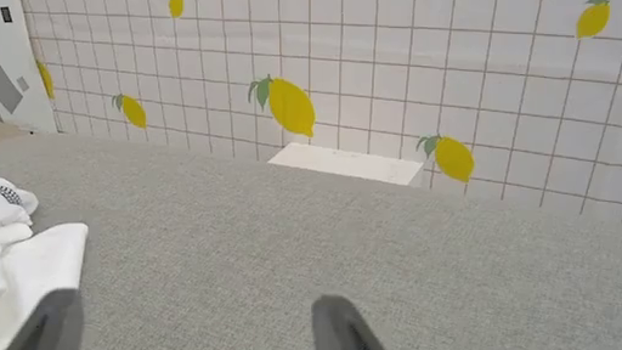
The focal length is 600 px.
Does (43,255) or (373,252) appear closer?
(43,255)

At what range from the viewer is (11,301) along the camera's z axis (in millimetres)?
256

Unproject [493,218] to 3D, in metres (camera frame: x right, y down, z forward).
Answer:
(0.104, 0.027, 0.380)

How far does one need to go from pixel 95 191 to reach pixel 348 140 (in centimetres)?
62.9

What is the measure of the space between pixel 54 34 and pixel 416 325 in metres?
1.117

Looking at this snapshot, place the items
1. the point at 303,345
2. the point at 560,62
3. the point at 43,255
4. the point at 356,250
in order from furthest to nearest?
1. the point at 560,62
2. the point at 356,250
3. the point at 43,255
4. the point at 303,345

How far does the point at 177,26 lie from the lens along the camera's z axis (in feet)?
3.438

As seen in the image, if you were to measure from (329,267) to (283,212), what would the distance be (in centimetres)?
7.2

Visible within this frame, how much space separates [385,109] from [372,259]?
2.121ft

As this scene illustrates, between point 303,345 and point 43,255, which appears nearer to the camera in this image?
point 303,345

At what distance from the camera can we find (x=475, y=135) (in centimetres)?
91.9

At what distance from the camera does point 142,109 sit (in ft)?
3.820

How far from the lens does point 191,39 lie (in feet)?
3.448

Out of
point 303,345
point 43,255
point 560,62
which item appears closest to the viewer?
point 303,345

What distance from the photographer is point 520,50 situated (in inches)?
33.57

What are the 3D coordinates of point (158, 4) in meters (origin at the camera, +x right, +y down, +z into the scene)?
(-0.261, -0.294, 1.048)

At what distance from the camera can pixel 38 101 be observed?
1.285 metres

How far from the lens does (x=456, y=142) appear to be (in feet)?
3.070

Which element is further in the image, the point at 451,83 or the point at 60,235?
the point at 451,83

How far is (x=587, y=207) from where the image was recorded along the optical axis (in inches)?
34.60

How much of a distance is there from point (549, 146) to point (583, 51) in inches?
4.98

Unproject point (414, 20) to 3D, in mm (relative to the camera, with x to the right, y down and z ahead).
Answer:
(134, -204, 891)

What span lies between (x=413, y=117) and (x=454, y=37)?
0.125m
